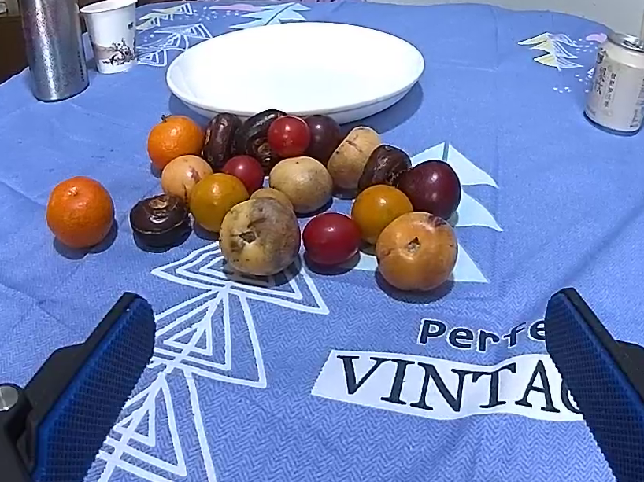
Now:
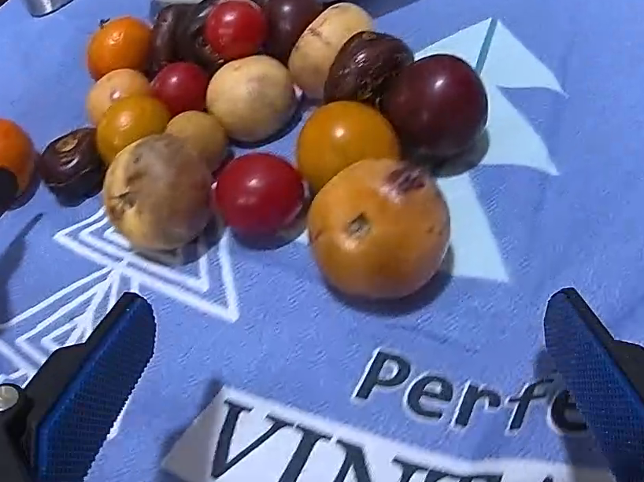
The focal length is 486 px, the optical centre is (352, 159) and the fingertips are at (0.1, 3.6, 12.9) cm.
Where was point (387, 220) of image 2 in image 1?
[430, 241]
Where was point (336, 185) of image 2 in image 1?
[395, 225]
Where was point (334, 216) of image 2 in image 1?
[399, 240]
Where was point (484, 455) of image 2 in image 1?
[500, 360]
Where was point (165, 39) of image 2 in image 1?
[224, 138]
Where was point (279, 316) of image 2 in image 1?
[356, 308]
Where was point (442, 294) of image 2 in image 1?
[451, 291]
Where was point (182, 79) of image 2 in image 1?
[246, 166]
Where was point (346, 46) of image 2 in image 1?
[374, 153]
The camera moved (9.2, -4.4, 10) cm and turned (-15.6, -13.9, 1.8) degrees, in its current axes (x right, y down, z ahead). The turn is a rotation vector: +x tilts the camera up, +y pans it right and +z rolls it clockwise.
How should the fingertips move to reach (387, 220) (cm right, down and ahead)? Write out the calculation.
Same point in image 1: (430, 241)
Lens distortion: small
With the camera's turn undone = (430, 241) rotated by (15.6, 13.9, -1.8) degrees = (559, 104)
Parallax in x = 559 - 387 = 172 px
Pixels from centre = 559 - 352 = 207 px
Depth = (focal length * move right - pixels from centre * move ahead) / parallax = (486 * 9.2 - 207 * 10) / 172 = (4471.2 - 2070) / 172 = 2401.2 / 172 = 14.0 cm
Right of the camera = (x - centre x) * depth / focal length = (387 - 352) * 14.0 / 486 = 1.0 cm
Down from the camera = (y - centre y) * depth / focal length = (220 - 159) * 14.0 / 486 = 1.8 cm
Offset = (right, down, depth) - fingertips = (1.0, 1.8, 14.0) - (0.1, 3.6, 12.9) = (0.9, -1.8, 1.1) cm
Would the fingertips close on that exact spot? no
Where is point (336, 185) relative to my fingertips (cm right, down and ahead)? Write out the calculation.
Same point in image 1: (395, 225)
Lens distortion: small
With the camera's turn undone = (395, 225) rotated by (15.6, 13.9, -1.8) degrees = (520, 88)
Parallax in x = 520 - 336 = 184 px
Pixels from centre = 520 - 352 = 168 px
Depth = (focal length * move right - pixels from centre * move ahead) / parallax = (486 * 9.2 - 168 * 10) / 184 = (4471.2 - 1680) / 184 = 2791.2 / 184 = 15.2 cm
Right of the camera = (x - centre x) * depth / focal length = (336 - 352) * 15.2 / 486 = -0.5 cm
Down from the camera = (y - centre y) * depth / focal length = (185 - 159) * 15.2 / 486 = 0.8 cm
Offset = (right, down, depth) - fingertips = (-0.5, 0.8, 15.2) - (0.1, 3.6, 12.9) = (-0.6, -2.8, 2.3) cm
Would the fingertips close on that exact spot? no
